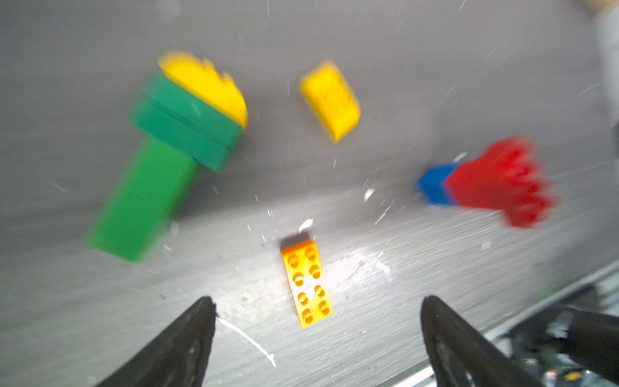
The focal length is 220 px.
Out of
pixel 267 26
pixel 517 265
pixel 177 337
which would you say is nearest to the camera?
pixel 177 337

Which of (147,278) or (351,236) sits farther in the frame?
(351,236)

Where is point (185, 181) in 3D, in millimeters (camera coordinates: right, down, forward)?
(-92, -9, 169)

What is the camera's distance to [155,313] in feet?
0.617

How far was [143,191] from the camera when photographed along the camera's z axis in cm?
15.6

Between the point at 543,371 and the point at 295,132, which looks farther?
the point at 543,371

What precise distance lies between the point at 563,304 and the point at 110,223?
54.8 cm

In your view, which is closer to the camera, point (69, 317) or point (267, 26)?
point (69, 317)

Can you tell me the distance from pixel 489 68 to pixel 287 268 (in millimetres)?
360

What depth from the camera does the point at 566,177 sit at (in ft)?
1.129

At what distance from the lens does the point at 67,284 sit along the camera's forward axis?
6.77 inches

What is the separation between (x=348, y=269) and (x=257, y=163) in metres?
0.138

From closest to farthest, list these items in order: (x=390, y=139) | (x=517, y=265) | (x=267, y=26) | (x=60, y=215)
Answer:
(x=60, y=215) < (x=267, y=26) < (x=390, y=139) < (x=517, y=265)

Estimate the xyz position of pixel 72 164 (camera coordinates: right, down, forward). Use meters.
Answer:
(-0.179, -0.021, 0.172)

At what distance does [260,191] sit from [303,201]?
4.2 cm

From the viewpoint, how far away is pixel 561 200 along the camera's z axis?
340 millimetres

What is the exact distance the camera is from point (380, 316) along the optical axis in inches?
9.75

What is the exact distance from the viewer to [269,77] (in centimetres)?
21.2

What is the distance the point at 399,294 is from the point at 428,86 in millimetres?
232

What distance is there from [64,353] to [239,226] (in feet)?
0.477

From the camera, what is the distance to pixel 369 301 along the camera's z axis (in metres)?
0.244

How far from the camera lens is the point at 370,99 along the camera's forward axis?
0.796ft

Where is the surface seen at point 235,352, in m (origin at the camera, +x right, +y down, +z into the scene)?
(-0.065, 0.132, 0.206)
